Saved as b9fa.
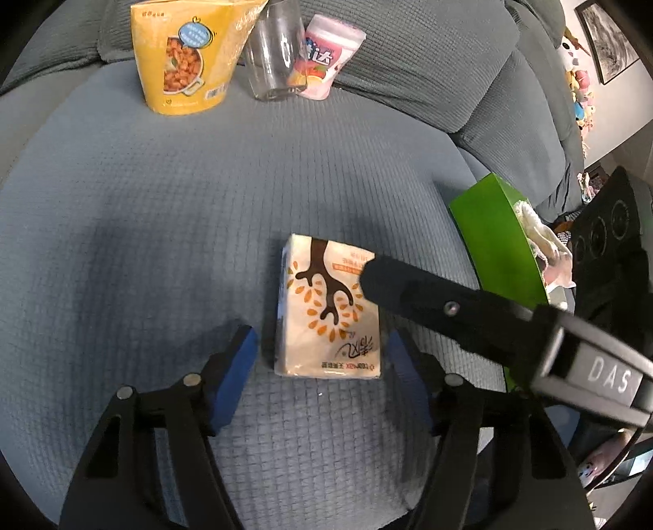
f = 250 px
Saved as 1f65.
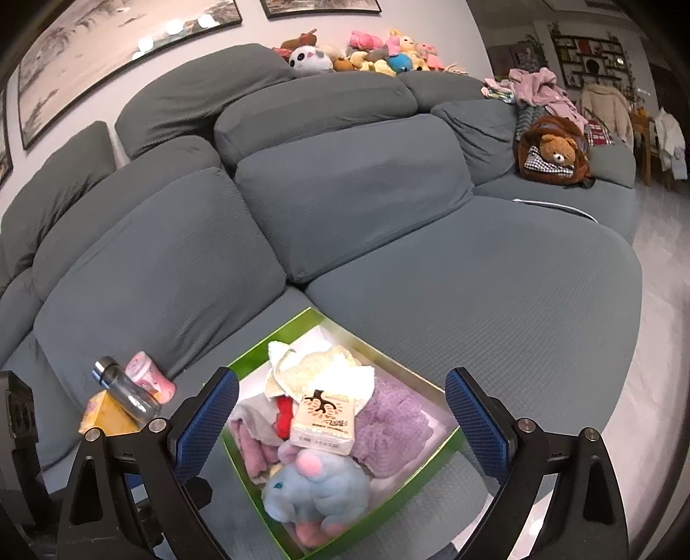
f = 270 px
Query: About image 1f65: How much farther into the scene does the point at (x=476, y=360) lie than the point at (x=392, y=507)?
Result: approximately 13.3 centimetres
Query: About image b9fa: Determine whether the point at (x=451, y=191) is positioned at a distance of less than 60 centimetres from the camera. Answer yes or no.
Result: yes
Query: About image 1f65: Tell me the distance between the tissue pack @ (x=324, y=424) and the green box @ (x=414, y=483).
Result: approximately 9.0 centimetres
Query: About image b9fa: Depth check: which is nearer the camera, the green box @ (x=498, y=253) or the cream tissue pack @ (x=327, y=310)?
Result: the cream tissue pack
